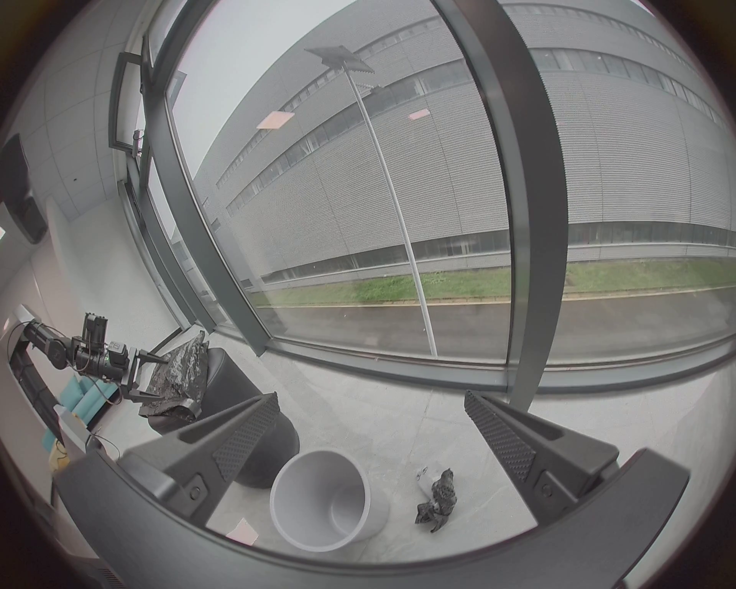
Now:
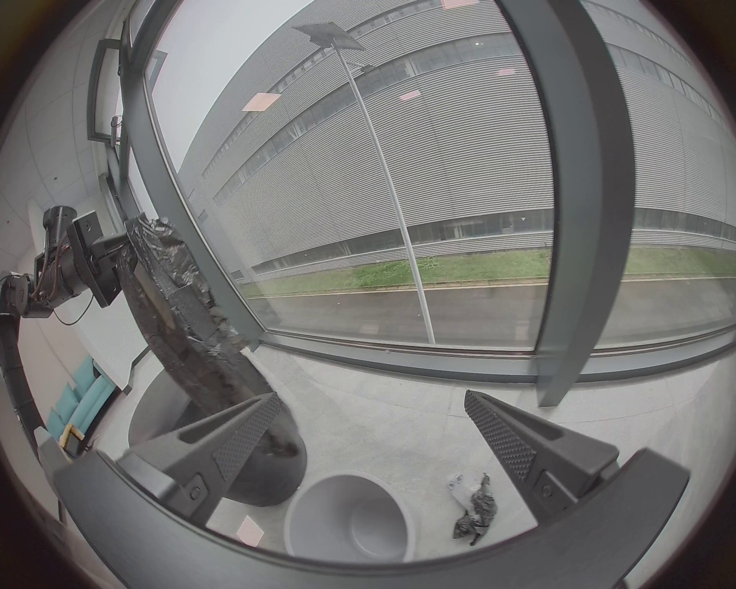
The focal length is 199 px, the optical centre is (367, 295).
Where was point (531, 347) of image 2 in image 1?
[504, 360]
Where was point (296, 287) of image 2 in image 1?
[300, 299]
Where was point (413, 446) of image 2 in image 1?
[391, 442]
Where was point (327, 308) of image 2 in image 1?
[325, 319]
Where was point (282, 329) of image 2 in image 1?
[286, 337]
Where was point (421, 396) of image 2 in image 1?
[402, 400]
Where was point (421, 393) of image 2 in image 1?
[402, 397]
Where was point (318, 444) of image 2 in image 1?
[310, 437]
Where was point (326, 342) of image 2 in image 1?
[324, 350]
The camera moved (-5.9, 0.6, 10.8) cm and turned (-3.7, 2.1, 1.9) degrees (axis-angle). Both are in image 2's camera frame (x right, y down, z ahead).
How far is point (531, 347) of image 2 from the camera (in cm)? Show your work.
In image 1: (504, 360)
Lens distortion: too large to triangulate
Estimated depth: about 49.9 cm
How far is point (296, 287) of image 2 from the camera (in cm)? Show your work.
In image 1: (300, 299)
Lens distortion: small
Without the rotation = (300, 299) rotated by (3.7, -2.1, -1.9) degrees = (292, 288)
Shift in x = 292 - 296 = -4 px, too small to triangulate
Estimated depth: about 79.6 cm
